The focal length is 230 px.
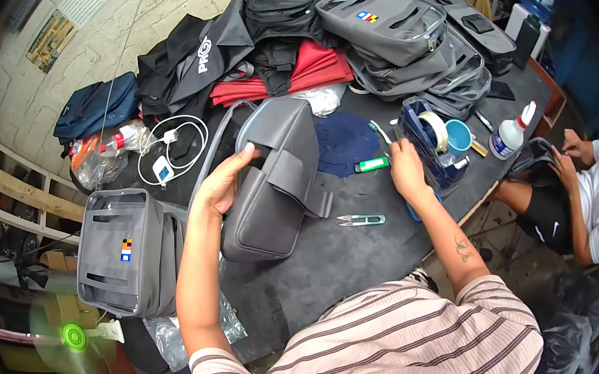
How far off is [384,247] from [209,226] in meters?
0.346

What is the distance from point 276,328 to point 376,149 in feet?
1.553

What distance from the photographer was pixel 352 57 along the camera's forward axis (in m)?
0.563

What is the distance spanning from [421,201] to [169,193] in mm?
665

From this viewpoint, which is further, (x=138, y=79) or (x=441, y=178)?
(x=138, y=79)

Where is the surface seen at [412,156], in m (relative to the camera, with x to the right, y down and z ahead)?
(0.220, -0.062, 0.395)

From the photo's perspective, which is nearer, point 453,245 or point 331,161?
point 453,245

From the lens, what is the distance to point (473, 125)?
1.558 feet

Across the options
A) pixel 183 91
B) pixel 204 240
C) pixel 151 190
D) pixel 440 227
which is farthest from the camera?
pixel 151 190

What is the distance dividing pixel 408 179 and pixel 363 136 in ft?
0.632

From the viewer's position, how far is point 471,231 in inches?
41.80

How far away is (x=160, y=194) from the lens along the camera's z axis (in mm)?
615

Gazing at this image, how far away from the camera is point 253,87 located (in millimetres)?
569

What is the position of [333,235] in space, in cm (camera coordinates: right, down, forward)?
(7.4, 10.4, 47.1)

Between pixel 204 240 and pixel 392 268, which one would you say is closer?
pixel 204 240

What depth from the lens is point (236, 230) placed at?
11.63 inches

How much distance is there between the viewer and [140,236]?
0.350 meters

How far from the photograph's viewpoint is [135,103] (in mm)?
626

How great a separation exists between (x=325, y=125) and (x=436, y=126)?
0.931 ft

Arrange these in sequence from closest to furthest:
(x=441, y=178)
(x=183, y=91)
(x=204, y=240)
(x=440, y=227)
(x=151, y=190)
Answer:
(x=204, y=240)
(x=440, y=227)
(x=441, y=178)
(x=183, y=91)
(x=151, y=190)

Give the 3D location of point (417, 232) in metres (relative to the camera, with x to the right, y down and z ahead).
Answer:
(0.255, 0.096, 0.429)

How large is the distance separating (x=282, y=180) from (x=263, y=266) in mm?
260

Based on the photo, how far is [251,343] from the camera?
420mm
